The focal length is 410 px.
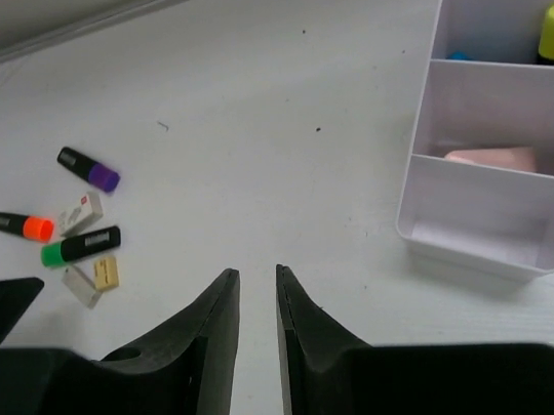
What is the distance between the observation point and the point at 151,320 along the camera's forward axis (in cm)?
39.9

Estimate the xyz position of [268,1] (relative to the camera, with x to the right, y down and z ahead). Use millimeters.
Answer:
(-10, -224, 446)

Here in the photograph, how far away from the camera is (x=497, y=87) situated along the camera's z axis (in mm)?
239

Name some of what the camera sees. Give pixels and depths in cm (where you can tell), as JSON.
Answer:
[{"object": "white compartmented container", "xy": [423, 195], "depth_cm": 29.7}, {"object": "pink eraser", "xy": [490, 159]}]

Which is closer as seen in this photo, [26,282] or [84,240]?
[26,282]

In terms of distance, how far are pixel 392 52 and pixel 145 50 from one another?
0.30 metres

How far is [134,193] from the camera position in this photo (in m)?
0.45

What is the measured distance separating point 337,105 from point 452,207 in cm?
14.4

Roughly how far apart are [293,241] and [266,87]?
0.16 m

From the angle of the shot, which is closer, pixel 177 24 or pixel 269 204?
pixel 269 204

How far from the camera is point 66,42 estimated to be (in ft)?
1.88

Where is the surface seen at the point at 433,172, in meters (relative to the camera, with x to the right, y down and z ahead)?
(0.099, -0.022, 0.257)

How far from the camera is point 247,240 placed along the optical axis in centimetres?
38.1

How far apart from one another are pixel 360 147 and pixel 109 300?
0.30 meters

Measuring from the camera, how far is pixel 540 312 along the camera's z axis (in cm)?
28.0

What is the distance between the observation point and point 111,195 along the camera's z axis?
0.46m

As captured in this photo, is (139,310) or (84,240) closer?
(139,310)

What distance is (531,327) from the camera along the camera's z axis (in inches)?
10.99
